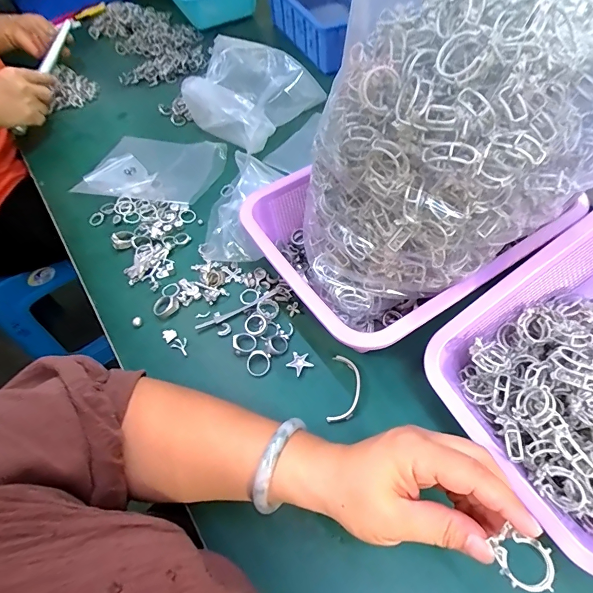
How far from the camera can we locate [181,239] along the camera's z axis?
48.9cm

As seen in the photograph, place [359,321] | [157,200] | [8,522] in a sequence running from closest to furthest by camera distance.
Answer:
[8,522], [359,321], [157,200]

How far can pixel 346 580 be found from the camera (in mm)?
288

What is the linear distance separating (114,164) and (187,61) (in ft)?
1.042

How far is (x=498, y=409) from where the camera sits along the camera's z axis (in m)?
0.295

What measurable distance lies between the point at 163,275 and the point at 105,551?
1.015 ft

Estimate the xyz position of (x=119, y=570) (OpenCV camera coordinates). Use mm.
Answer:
(-89, 138, 194)

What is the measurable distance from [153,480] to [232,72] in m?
0.564

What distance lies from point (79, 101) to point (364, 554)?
31.79 inches

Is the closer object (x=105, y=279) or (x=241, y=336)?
(x=241, y=336)

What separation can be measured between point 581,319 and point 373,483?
22.9 cm

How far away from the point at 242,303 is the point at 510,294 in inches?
10.30

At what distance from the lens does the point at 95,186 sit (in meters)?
0.542

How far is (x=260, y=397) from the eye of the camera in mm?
368

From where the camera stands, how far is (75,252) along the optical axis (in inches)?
19.65

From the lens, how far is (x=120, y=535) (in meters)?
0.219

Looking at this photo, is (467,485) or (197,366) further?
(197,366)

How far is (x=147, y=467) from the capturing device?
11.12 inches

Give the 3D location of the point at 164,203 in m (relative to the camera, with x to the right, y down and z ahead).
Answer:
(-0.178, -0.126, 0.519)

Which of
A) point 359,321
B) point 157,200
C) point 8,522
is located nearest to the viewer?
point 8,522

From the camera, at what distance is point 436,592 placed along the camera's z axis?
0.898 ft

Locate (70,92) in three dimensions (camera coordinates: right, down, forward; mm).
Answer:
(-398, -359, 680)

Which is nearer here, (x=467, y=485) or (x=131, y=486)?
(x=467, y=485)
